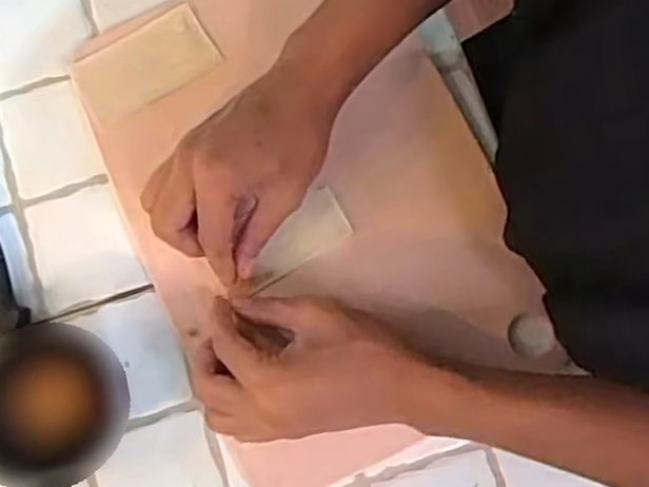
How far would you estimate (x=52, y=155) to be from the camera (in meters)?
0.526

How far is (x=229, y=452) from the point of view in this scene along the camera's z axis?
48.2 cm

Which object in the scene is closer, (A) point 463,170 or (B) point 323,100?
(B) point 323,100

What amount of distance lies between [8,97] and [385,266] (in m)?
0.295

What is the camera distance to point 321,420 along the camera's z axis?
44.5cm

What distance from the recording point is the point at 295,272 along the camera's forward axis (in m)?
0.495

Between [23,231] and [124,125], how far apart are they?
0.327 feet

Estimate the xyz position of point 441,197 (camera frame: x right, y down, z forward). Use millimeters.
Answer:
(78, -30, 491)

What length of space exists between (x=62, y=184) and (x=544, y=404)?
0.350 meters

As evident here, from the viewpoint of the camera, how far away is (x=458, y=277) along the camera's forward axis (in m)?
0.485

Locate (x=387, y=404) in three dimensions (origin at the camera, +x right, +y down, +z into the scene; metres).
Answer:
(0.037, 0.095, 0.439)

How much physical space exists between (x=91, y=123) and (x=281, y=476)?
274 mm

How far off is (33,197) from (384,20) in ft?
0.892

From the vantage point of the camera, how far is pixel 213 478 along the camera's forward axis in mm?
481

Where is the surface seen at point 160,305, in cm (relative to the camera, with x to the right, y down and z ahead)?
(-10.9, 4.1, 49.9)

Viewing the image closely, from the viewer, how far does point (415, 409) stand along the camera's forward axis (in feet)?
1.422

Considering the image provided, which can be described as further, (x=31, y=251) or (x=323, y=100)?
(x=31, y=251)

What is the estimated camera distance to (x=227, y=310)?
470mm

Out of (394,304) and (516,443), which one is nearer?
(516,443)

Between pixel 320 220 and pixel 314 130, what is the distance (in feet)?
0.270

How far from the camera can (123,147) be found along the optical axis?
0.522m
